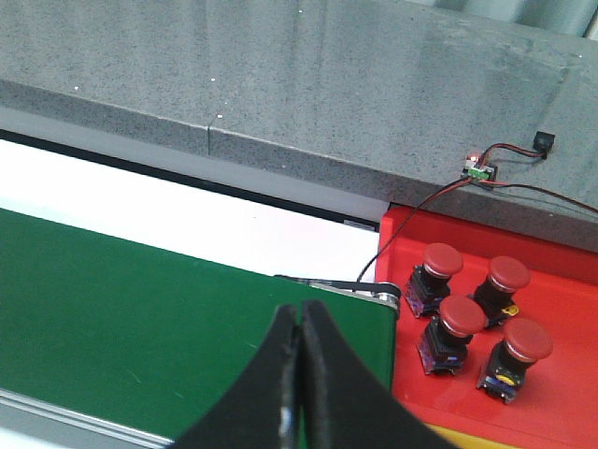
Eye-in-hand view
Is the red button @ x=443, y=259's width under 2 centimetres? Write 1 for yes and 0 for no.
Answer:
0
